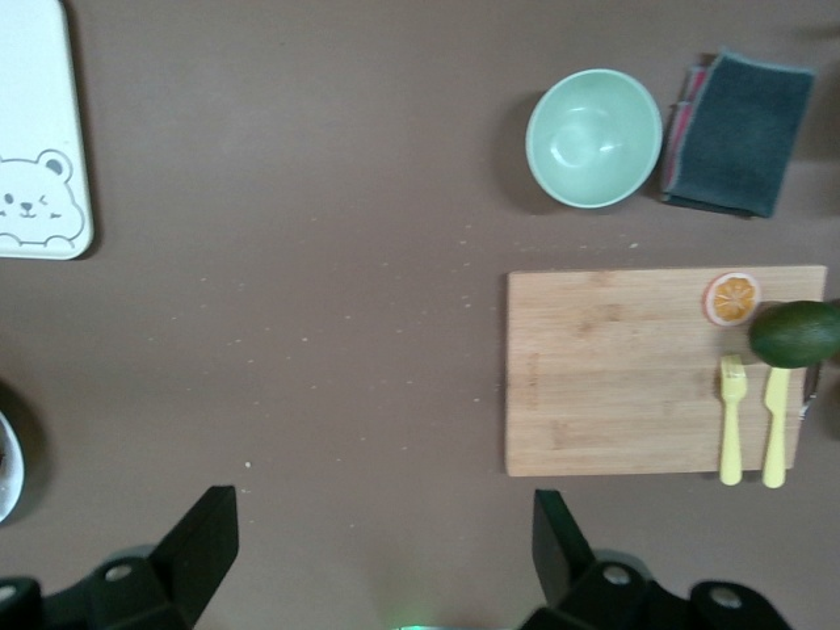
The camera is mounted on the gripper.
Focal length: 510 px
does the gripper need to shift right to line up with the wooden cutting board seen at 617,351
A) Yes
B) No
A) Yes

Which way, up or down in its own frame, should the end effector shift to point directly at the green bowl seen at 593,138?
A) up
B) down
A) up

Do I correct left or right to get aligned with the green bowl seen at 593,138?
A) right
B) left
A) right

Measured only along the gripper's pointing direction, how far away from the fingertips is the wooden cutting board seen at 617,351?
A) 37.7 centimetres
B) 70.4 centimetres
A) 37.7 centimetres

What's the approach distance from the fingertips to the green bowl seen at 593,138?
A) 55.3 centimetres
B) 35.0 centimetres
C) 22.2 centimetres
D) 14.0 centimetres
B) 35.0 centimetres

